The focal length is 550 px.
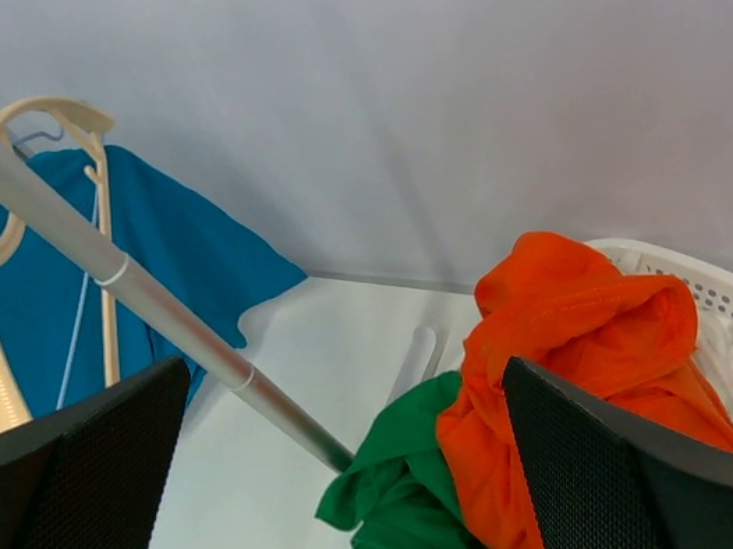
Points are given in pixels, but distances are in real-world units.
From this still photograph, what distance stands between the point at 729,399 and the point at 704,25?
0.277 metres

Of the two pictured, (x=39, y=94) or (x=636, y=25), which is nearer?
(x=636, y=25)

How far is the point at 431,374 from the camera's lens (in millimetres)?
600

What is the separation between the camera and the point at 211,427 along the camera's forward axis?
67.3cm

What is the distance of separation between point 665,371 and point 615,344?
34 mm

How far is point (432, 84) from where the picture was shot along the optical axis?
457 mm

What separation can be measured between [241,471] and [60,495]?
0.578m

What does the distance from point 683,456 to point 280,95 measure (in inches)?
19.81

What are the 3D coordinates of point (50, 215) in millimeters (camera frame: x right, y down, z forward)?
(-145, -27, 246)

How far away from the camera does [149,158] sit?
0.696 m

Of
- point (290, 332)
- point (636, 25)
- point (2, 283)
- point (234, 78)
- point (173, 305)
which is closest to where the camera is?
point (173, 305)

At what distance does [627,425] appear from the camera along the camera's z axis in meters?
0.096

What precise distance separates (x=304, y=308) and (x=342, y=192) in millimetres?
195

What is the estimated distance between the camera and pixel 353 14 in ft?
1.410

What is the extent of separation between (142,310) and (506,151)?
33.8 cm

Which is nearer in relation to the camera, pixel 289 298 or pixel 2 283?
pixel 2 283

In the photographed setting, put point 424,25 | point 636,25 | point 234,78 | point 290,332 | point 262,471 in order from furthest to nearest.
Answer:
point 290,332
point 262,471
point 234,78
point 424,25
point 636,25

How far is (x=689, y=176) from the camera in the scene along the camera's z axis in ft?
1.464

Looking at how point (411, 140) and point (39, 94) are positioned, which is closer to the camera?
point (411, 140)

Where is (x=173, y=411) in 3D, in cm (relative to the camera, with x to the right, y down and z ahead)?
(-4.9, 3.5, 13.6)

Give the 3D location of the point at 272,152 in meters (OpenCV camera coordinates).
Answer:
(-0.103, -0.133, 0.599)

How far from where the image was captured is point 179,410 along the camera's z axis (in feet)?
0.458

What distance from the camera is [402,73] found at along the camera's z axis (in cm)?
45.8
